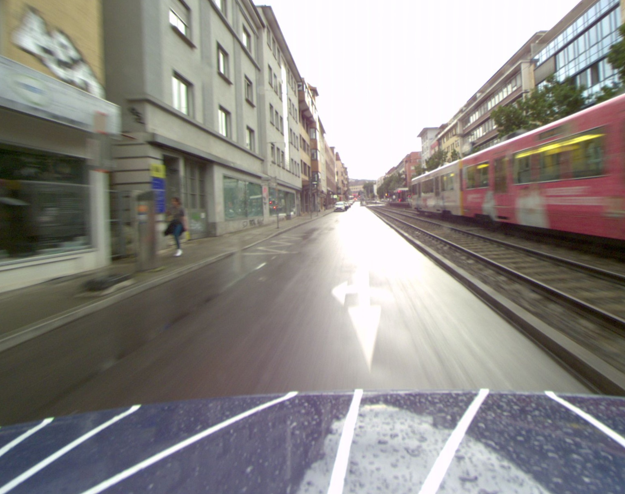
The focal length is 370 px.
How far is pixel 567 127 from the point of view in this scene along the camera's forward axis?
27.0 ft

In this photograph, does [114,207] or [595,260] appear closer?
[595,260]

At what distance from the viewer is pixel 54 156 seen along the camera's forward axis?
8.24 metres

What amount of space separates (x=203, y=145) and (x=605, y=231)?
45.7 ft

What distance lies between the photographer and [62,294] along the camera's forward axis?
7.43m

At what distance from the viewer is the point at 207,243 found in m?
14.9

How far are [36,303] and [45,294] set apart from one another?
709 mm

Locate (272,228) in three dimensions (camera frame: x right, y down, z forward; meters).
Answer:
(-2.11, -1.14, 21.86)

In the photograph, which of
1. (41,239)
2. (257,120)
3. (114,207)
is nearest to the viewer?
(41,239)

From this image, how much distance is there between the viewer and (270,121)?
2527cm

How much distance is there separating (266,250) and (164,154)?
457 cm

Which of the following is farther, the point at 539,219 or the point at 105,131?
the point at 539,219

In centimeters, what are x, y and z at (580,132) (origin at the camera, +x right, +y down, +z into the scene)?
(636, -268, 780)

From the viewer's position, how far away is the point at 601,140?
32.8ft

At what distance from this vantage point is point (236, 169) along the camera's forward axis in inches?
724

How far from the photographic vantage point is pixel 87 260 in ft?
30.4

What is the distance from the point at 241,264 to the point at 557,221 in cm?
871

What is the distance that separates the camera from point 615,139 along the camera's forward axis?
9.45 metres

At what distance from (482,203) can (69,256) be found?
1413 cm

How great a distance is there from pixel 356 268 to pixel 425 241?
16.2ft

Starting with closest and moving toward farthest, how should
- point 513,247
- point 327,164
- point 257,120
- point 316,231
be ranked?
point 513,247 < point 316,231 < point 257,120 < point 327,164

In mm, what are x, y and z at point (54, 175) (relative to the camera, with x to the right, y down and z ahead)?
(-5598, -1644, 8900)

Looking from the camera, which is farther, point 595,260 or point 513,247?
point 513,247
